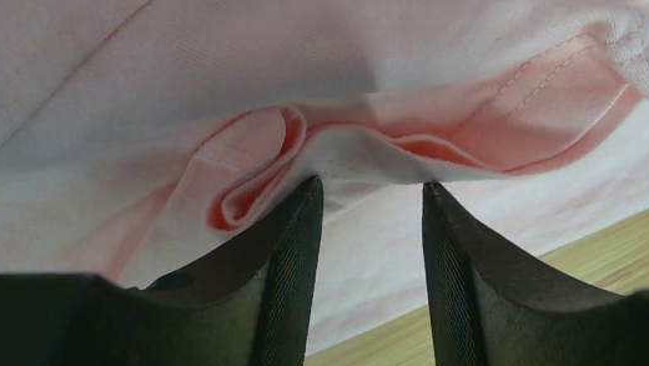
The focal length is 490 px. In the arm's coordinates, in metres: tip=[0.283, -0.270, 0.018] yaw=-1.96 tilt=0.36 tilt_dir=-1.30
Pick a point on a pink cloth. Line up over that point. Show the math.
Pink cloth: at (222, 13)
Where the gripper would land: (368, 186)
Error right in the picture ≈ -0.034 m
Error up in the picture ≈ 0.061 m
Picture right, in the arm's axes = (cos(yaw), sin(yaw)) = (cos(-1.96), sin(-1.96)) = (-0.379, -0.925)
Picture up, in the arm's axes = (-sin(yaw), cos(yaw)) = (0.925, -0.379)
Move = error right * picture right + error up * picture up = -0.034 * (-0.379, -0.925) + 0.061 * (0.925, -0.379) = (0.069, 0.008) m
Goal = tip + move = (0.283, -0.270) + (0.069, 0.008) = (0.352, -0.262) m
Distance to move = sqrt(0.069^2 + 0.008^2) = 0.069 m
Lined up before the move (within 0.02 m)? 0.069 >= 0.02, so no
